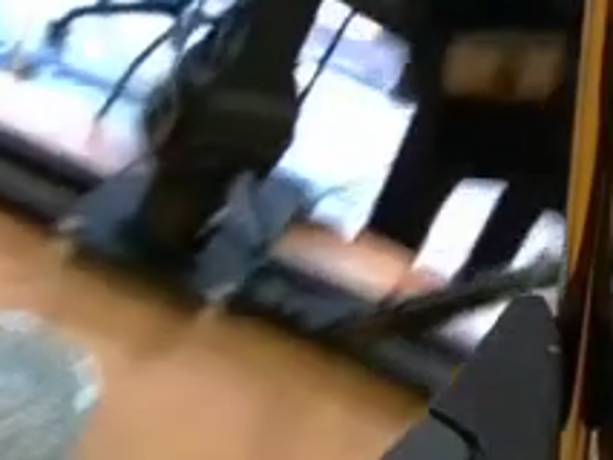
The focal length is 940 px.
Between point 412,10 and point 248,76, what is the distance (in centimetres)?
40.3

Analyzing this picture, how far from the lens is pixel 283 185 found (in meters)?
0.82

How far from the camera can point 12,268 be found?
25.68 inches

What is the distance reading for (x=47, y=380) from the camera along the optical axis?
0.30 metres

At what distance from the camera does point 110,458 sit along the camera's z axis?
0.54m

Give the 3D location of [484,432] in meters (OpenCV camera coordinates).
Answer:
(0.014, 0.015, 0.071)

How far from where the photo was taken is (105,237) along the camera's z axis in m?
0.68

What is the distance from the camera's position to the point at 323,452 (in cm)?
59.7

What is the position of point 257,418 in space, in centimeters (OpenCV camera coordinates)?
(-2.7, 11.7, 60.6)

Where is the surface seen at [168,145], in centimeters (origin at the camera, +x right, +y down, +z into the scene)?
(-8.5, -5.5, 62.1)

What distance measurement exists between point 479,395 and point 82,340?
55.9cm

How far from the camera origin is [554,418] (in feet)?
0.24

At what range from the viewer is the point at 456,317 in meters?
0.62

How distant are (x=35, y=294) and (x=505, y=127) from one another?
48.5 cm

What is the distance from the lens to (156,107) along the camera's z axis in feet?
2.03

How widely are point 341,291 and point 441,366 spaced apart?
0.318ft
